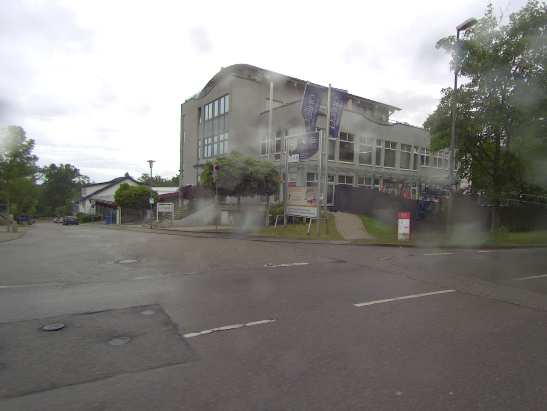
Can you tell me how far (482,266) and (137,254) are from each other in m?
9.09

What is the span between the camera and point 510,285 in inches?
259

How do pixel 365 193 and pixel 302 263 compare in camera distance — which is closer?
pixel 302 263

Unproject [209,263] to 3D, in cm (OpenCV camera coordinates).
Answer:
(-152, 133, 800)

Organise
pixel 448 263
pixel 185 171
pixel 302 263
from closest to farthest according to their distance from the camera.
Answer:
pixel 302 263, pixel 448 263, pixel 185 171

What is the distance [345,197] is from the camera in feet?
79.5

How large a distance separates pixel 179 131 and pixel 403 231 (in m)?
32.0

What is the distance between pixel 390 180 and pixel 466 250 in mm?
22848

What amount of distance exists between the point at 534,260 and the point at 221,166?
1324 centimetres

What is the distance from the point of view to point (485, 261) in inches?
367

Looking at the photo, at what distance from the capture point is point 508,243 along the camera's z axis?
45.2 feet

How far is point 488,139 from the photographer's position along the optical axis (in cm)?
1732

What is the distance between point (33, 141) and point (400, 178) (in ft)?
108

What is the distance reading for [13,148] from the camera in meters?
25.2

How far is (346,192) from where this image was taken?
79.3 ft

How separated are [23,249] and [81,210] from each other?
2948 inches

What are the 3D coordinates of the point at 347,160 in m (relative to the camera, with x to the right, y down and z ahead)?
(6.56, -3.80, 29.74)

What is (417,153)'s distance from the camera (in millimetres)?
35989

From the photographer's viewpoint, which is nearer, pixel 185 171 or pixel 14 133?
pixel 14 133

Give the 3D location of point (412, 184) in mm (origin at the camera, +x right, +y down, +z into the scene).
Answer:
(14780, -2143, 35782)

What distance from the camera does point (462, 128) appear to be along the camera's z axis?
49.9 ft

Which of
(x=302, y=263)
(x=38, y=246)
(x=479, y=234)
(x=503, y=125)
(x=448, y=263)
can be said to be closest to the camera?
(x=302, y=263)

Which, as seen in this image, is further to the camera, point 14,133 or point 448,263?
point 14,133
